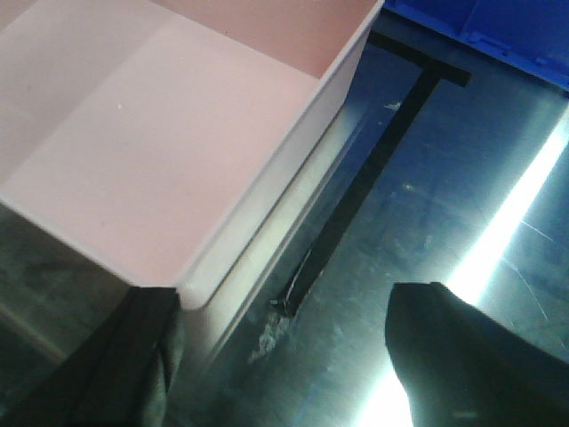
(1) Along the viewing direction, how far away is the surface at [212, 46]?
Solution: about 0.387 m
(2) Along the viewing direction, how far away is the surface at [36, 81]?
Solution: about 0.361 m
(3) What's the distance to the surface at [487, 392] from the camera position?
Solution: about 0.070 m
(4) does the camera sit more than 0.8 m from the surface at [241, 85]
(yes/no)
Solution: no
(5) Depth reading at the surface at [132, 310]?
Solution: about 0.095 m
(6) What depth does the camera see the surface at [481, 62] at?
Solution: about 0.398 m
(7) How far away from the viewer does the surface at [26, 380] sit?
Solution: about 0.264 m
